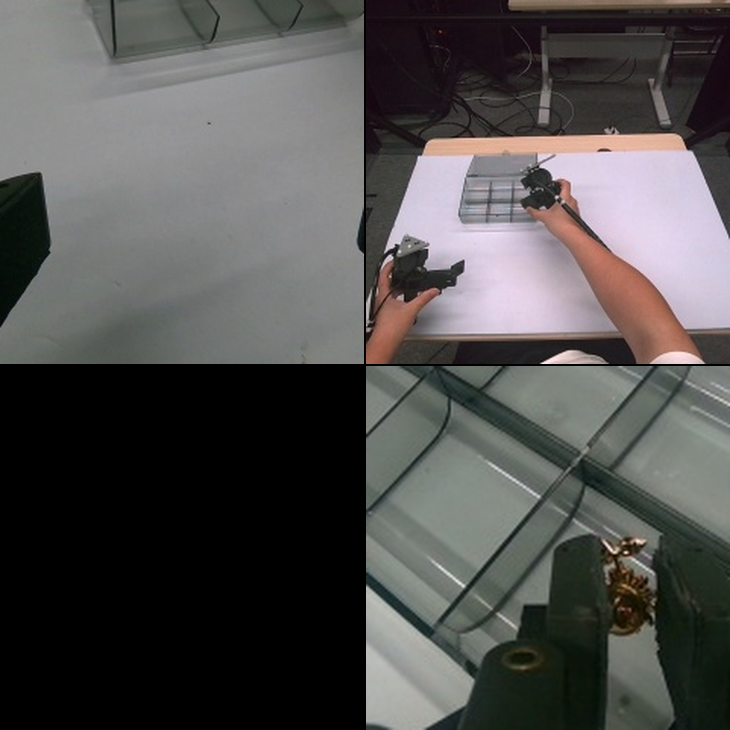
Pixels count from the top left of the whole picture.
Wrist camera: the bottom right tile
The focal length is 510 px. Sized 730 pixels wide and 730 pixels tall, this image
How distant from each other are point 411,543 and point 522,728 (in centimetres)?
12.2

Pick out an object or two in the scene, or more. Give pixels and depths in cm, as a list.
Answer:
- small gold trinket [628, 597]: 9.7 cm
- box [475, 454]: 17.8 cm

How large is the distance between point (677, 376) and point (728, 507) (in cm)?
4.8

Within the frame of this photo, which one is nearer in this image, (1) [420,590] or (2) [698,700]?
(2) [698,700]

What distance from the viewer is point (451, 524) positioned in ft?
0.56

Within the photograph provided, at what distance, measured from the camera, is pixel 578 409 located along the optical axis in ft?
0.58

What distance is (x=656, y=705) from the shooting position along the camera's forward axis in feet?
0.45

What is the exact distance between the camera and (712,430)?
0.16 metres

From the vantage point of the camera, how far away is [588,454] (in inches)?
5.75

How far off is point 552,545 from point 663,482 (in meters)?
0.04

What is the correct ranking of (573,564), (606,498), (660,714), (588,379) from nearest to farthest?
(573,564) < (660,714) < (606,498) < (588,379)

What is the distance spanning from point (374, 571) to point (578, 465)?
7.6 centimetres

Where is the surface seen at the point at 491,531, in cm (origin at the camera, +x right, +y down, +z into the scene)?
(-1.8, -0.5, 16.7)

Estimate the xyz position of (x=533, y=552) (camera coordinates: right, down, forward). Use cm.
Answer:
(-0.4, 0.1, 15.6)

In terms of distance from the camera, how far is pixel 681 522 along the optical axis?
0.488 feet

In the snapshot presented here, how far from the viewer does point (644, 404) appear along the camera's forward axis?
6.18 inches

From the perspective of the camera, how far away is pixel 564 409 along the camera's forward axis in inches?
7.04

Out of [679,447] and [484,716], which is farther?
[679,447]
